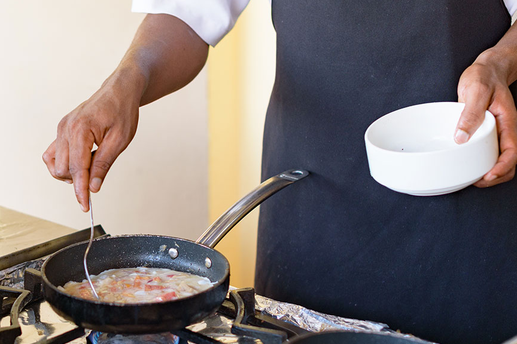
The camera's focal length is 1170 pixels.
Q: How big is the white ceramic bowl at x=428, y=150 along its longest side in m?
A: 0.15
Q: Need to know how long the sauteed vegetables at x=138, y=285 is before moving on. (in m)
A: 0.17
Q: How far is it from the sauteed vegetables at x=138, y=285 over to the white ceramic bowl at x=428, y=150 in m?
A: 0.42
